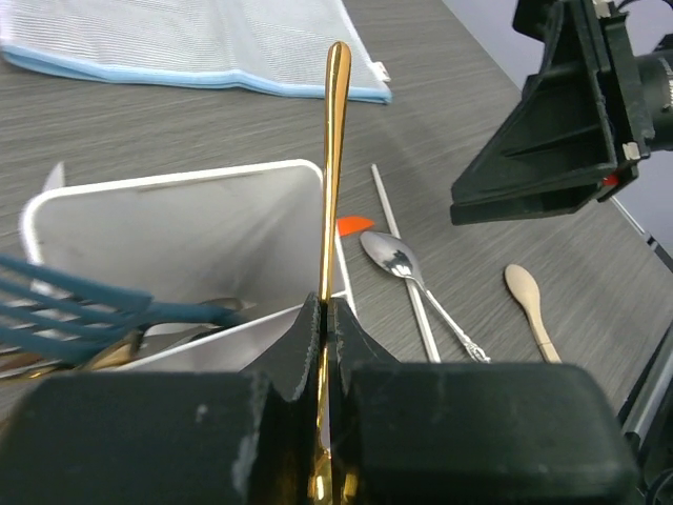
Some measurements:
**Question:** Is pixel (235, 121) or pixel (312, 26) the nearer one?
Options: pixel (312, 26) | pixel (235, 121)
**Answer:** pixel (235, 121)

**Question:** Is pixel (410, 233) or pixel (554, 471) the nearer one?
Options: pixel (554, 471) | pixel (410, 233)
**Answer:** pixel (554, 471)

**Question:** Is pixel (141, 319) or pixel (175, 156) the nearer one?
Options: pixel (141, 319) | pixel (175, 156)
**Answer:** pixel (141, 319)

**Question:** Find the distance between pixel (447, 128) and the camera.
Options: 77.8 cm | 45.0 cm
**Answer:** 45.0 cm

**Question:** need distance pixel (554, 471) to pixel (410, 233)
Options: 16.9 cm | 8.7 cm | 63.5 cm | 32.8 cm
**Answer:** 32.8 cm

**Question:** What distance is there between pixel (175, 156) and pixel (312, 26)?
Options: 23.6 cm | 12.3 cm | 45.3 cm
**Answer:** 23.6 cm

